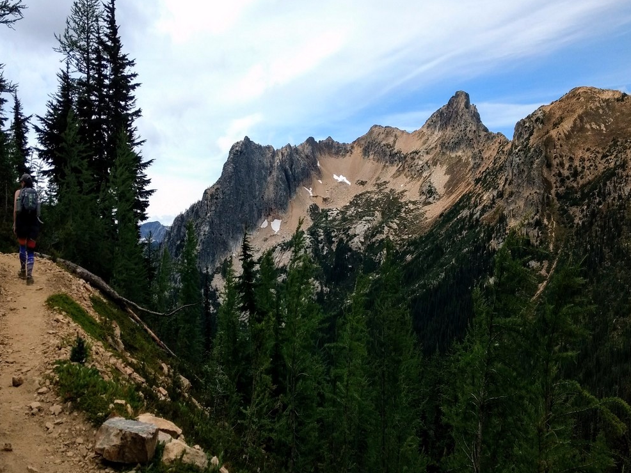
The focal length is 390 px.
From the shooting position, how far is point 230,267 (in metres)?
33.2

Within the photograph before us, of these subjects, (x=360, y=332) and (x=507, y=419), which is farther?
(x=360, y=332)

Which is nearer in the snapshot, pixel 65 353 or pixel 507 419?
pixel 65 353

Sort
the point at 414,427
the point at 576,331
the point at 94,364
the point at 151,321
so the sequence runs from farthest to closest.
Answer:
the point at 414,427 > the point at 151,321 > the point at 576,331 > the point at 94,364

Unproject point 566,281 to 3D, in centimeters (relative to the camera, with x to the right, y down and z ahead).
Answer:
(872, 157, 1330)

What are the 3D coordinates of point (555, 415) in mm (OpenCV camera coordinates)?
(8043, 6005, 12986)

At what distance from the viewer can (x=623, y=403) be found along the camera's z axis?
11722 mm

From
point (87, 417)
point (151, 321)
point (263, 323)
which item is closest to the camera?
point (87, 417)

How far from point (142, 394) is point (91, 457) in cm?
286

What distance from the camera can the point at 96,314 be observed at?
13323 millimetres

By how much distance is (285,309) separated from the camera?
25311 mm

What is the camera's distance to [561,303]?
538 inches

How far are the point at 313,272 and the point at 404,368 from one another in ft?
33.6

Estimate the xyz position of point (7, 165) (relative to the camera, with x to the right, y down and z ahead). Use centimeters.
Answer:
(-1869, -437, 2456)

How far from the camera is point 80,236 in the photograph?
22.8m

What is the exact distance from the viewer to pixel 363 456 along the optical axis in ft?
104

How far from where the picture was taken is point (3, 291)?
11859mm

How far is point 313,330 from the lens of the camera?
2430 centimetres

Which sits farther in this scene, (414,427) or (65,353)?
(414,427)

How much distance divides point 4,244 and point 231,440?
1320 cm

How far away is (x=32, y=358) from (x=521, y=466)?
14999mm

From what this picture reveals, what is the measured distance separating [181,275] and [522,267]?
111 ft

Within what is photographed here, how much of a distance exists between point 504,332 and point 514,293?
1558mm
